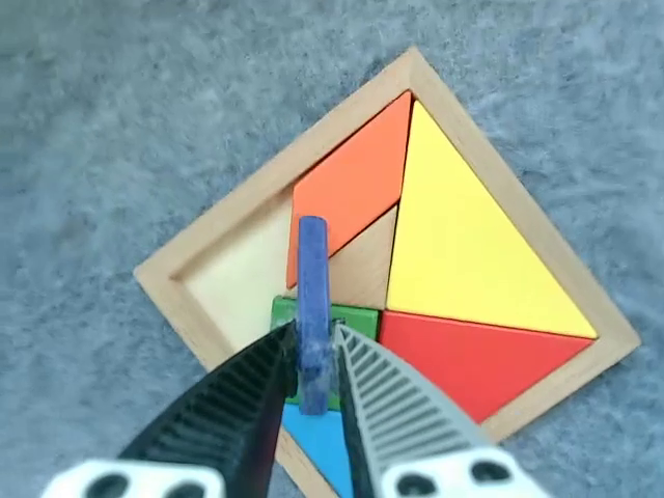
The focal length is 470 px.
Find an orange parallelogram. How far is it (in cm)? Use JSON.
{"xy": [353, 176], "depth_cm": 15.4}
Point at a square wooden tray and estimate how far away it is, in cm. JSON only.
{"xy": [213, 233], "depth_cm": 16.0}
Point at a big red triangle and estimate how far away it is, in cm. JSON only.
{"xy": [477, 354], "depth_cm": 15.5}
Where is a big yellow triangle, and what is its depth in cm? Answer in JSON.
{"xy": [457, 250], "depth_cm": 15.2}
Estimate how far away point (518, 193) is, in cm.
15.2
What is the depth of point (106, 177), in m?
0.17
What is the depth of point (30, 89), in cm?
16.9
